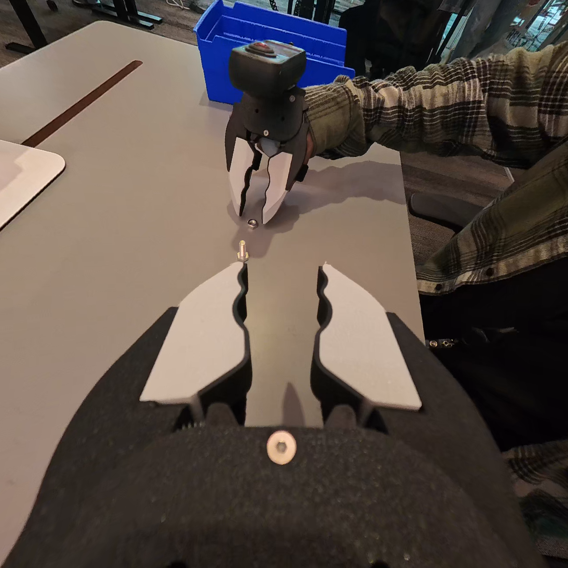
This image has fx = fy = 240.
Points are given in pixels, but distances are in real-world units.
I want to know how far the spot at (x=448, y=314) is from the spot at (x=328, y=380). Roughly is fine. Roughly 38cm in a straight line.
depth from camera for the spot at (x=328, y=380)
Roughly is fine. I'd say 7cm.
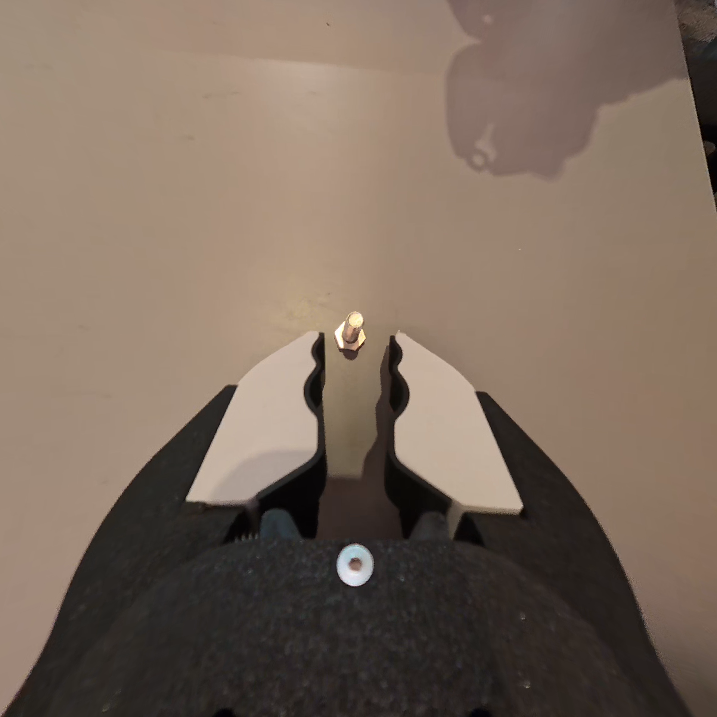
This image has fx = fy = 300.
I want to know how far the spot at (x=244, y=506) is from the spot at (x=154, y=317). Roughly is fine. Roughly 12cm in a straight line.
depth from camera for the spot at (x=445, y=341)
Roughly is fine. I'd say 16cm.
